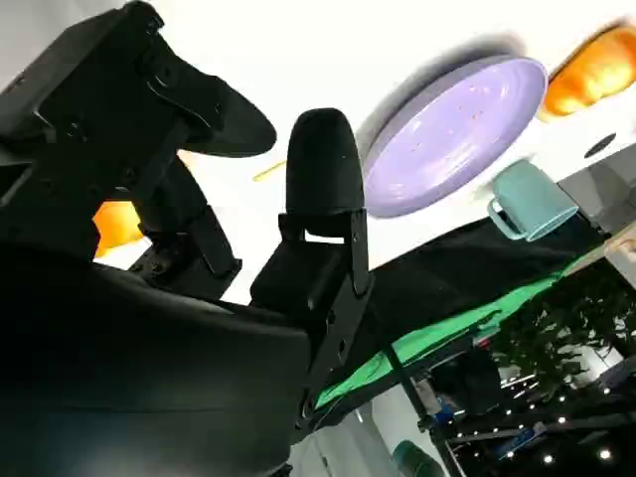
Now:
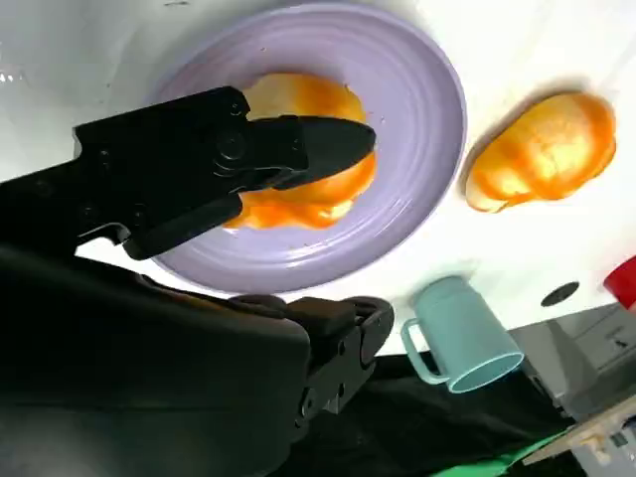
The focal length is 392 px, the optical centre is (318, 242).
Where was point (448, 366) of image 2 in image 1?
[525, 226]
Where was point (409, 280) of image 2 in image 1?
[490, 173]
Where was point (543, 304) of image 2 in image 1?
[586, 156]
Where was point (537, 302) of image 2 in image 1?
[580, 157]
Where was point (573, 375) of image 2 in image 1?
[607, 193]
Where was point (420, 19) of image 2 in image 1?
[517, 35]
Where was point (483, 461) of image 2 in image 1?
[538, 280]
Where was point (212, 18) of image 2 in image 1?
[407, 84]
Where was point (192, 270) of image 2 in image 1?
[377, 212]
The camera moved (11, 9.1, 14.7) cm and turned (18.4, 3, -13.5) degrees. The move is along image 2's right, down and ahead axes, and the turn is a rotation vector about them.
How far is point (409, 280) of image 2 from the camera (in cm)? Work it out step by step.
Match in image 1: (490, 173)
Lens distortion: small
Without the rotation = (490, 173) rotated by (-18.4, -3, 13.5) degrees = (464, 338)
Parallax in y = 338 − 280 = 58 px
Pixels from centre = 338 − 242 = 96 px
Depth = (focal length × move down − pixels from centre × move ahead) ÷ parallax = (392 × 9.1 − 96 × 14.7) ÷ 58 = (3567.2 − 1411.2) ÷ 58 = 2156 ÷ 58 = 37.2 cm
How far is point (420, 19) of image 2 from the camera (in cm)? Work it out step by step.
Match in image 1: (517, 35)
Lens distortion: small
Without the rotation = (517, 35) rotated by (-18.4, -3, 13.5) degrees = (500, 221)
Parallax in y = 221 − 19 = 202 px
Pixels from centre = 221 − 242 = -21 px
Depth = (focal length × move down − pixels from centre × move ahead) ÷ parallax = (392 × 9.1 − (-21) × 14.7) ÷ 202 = (3567.2 − (-308.7)) ÷ 202 = 3875.9 ÷ 202 = 19.2 cm
